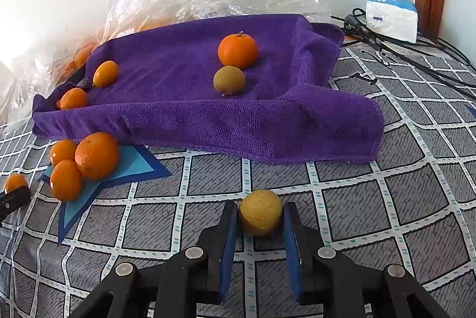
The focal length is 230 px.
the yellowish fruit grip opening: 21 mm
range to the yellowish fruit: 106 mm
distance from camera to the purple towel: 150 mm
